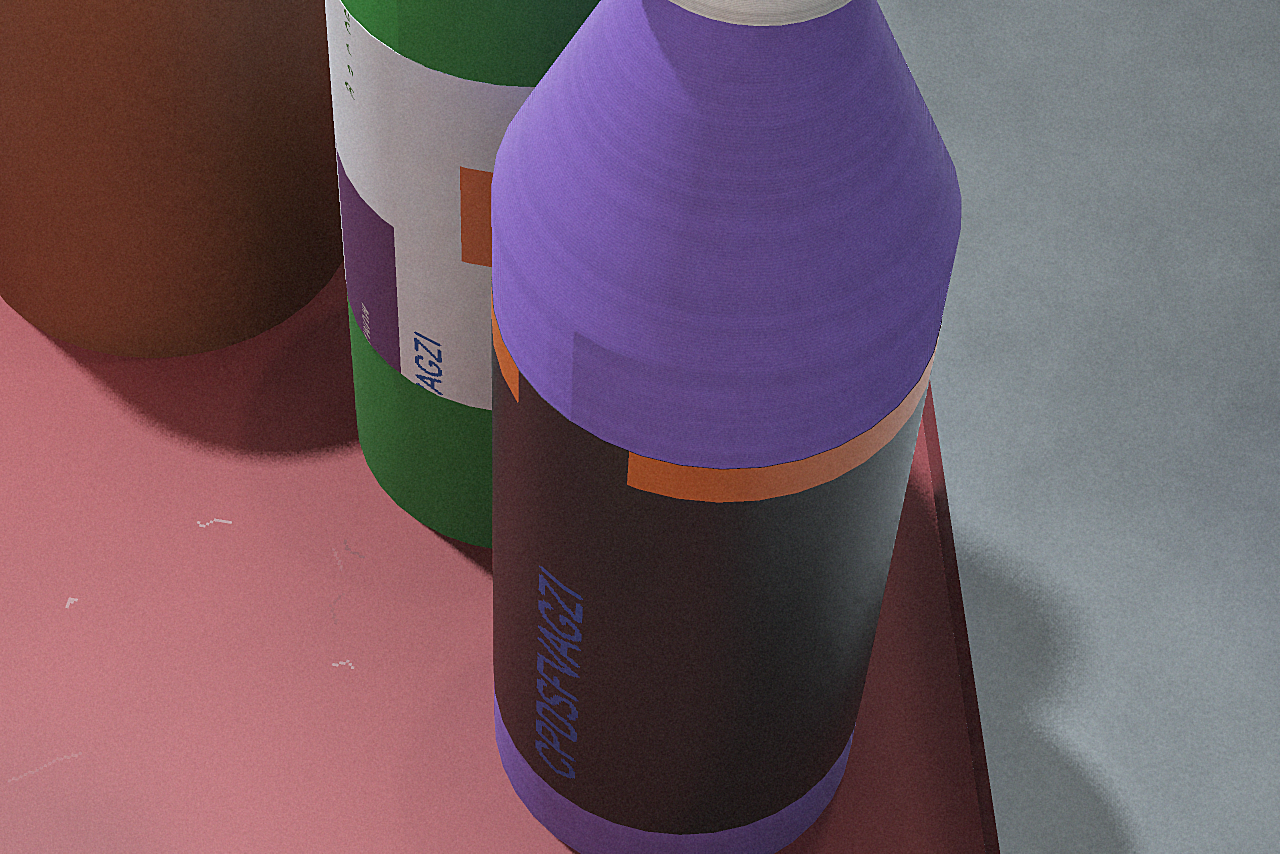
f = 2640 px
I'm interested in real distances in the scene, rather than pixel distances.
<question>Tell me the distance between the point at (846, 326) and the point at (105, 39).</question>
<answer>My estimate is 15.4cm.</answer>
<question>How much depth separates the point at (842, 229) from the point at (365, 542)?</question>
<answer>That's about 14.7cm.</answer>
<question>How far does the point at (365, 542) sit from the point at (900, 253)?</question>
<answer>Around 16.5cm.</answer>
<question>Need depth of the point at (105, 39) from the camera.</question>
<answer>Looks like 41.4cm.</answer>
<question>Any idea how far the point at (842, 229) is from the point at (751, 658)?</question>
<answer>I'd say 8.1cm.</answer>
<question>Distance from camera to the point at (751, 658): does it exceed 77cm?</question>
<answer>no</answer>
<question>Depth estimate for the point at (900, 253), please.</question>
<answer>31.8cm, roughly.</answer>
<question>Which is closer to where the photo was taken from, the point at (636, 799) or the point at (846, 326)?</question>
<answer>That would be the point at (846, 326).</answer>
